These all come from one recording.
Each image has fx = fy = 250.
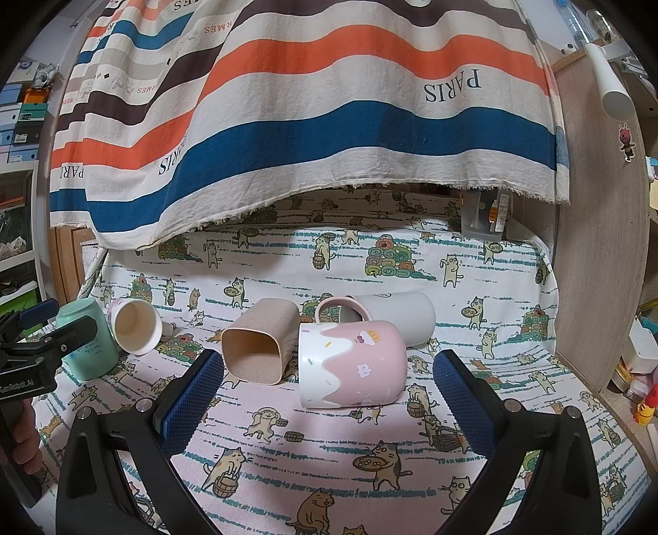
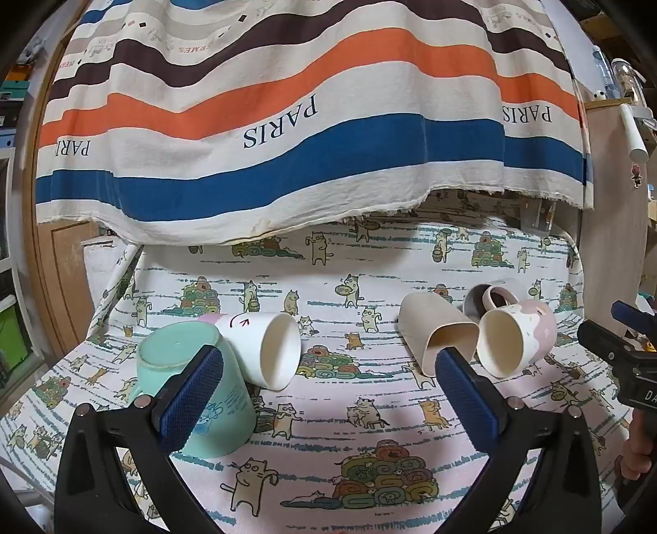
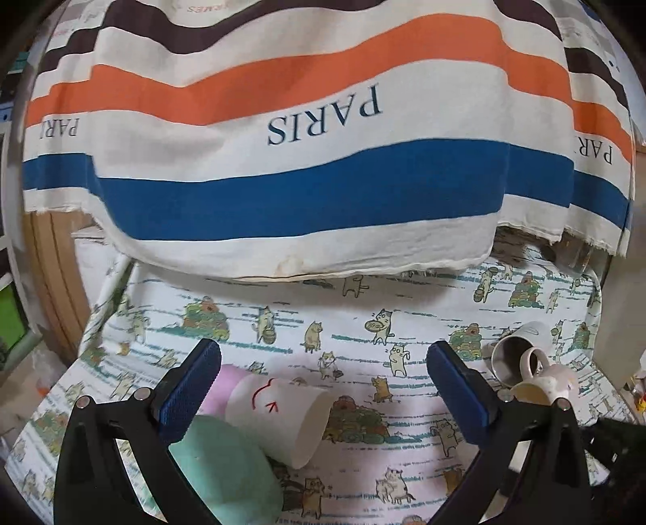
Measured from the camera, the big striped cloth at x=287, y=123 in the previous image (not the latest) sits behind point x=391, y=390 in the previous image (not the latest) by 5.4 centimeters.
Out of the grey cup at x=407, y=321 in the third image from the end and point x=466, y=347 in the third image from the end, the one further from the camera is point x=466, y=347 in the third image from the end.
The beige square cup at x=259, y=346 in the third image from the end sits 30.6 centimeters from the camera.
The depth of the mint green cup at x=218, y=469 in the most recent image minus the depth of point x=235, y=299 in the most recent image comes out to -21.4 centimeters.
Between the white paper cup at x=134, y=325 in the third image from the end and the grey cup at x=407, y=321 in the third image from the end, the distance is 38.0 centimeters.
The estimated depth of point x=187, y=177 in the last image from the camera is 22.4 centimeters.
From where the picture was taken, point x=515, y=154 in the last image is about 20.7 centimeters away.
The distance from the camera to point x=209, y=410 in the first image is 20.8 centimeters.
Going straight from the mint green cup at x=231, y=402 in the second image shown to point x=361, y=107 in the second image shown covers 31.2 centimeters.
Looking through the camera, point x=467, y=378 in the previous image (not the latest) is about 7.8 centimeters away.
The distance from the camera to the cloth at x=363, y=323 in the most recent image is 32.5 centimeters.
